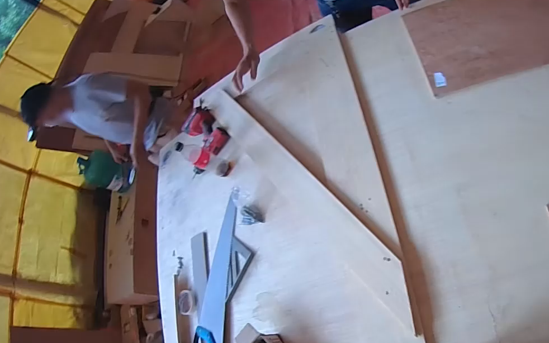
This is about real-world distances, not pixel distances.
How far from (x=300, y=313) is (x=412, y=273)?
32.8 cm

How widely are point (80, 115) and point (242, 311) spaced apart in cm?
121.3

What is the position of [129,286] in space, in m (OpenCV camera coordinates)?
(-1.037, 0.723, 2.144)

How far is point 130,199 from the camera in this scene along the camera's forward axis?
8.282 ft

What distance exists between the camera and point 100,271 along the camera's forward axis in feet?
9.660

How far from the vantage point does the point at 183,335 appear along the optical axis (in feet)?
3.686

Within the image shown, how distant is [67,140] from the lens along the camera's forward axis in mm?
2907

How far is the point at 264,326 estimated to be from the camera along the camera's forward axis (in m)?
0.925

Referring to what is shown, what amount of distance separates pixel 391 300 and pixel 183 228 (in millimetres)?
867

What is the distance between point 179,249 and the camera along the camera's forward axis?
1289mm

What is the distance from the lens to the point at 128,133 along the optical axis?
1.594 m

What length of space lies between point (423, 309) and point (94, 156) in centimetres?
246.4

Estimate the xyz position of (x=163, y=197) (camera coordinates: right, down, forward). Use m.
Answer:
(-0.495, 0.096, 1.472)

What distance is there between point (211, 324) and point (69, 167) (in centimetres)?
266.0

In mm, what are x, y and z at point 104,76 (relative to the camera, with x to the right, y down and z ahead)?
(-739, -429, 1310)

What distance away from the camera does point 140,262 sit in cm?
227.9

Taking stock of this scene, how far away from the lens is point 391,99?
948 millimetres
